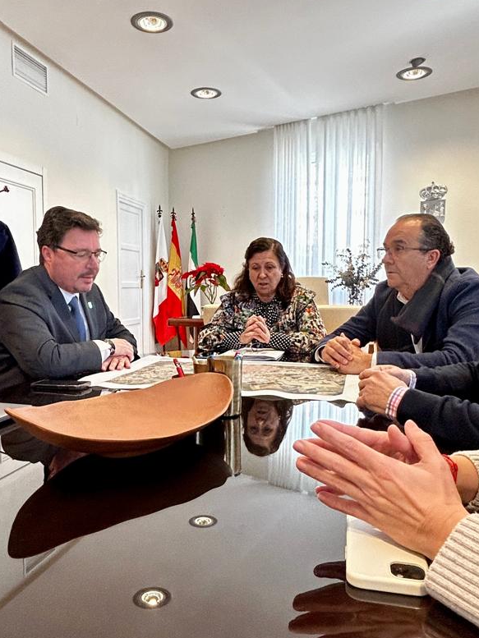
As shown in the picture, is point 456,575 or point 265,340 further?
point 265,340

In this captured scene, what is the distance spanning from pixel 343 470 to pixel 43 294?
1.81 m

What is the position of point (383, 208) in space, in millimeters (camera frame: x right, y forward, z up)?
(1442, 5656, 1117)

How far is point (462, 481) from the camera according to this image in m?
0.69

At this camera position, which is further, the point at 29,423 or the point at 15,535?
the point at 29,423

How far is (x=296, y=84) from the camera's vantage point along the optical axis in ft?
16.0

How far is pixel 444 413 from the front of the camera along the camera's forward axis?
45.2 inches

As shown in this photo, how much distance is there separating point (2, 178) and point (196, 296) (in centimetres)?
319

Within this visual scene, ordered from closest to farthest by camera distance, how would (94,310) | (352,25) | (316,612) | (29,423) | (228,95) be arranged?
(316,612) → (29,423) → (94,310) → (352,25) → (228,95)

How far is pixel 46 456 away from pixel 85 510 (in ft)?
0.80

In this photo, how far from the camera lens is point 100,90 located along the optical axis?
15.9 feet

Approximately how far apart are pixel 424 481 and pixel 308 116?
5.75 meters

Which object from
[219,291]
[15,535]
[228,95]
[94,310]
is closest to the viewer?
[15,535]

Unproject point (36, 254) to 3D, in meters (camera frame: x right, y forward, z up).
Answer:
(-1.53, 4.05, 0.48)

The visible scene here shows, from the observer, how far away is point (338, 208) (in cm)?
581

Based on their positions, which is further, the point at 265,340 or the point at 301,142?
the point at 301,142

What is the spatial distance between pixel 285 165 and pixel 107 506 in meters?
5.80

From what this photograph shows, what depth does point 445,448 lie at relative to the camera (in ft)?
3.63

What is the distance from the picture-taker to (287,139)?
6.02 metres

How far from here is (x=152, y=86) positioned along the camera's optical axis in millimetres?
4821

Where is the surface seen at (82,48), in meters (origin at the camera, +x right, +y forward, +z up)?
(-1.17, 4.03, 1.98)

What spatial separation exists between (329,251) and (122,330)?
11.7 ft

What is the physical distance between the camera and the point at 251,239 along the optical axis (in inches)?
258
